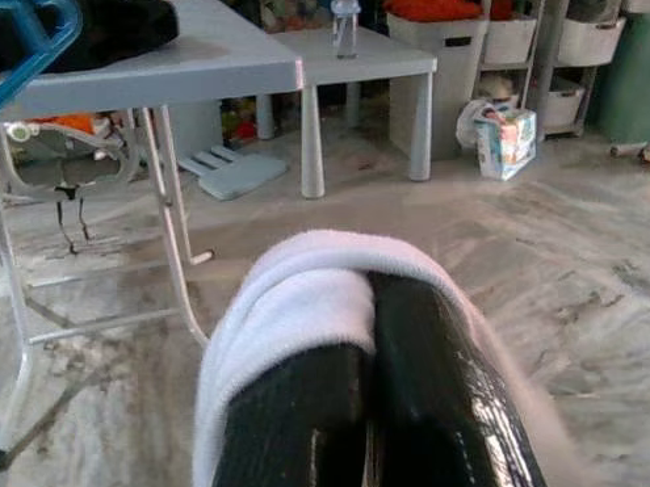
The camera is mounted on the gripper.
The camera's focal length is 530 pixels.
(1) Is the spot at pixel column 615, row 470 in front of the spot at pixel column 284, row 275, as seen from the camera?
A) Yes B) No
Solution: B
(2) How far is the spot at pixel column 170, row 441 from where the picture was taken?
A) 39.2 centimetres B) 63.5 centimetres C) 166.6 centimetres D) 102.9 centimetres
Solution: D
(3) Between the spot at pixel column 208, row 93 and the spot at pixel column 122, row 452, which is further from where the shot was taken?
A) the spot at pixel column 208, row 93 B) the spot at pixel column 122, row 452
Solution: B
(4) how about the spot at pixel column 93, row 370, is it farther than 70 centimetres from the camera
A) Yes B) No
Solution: A
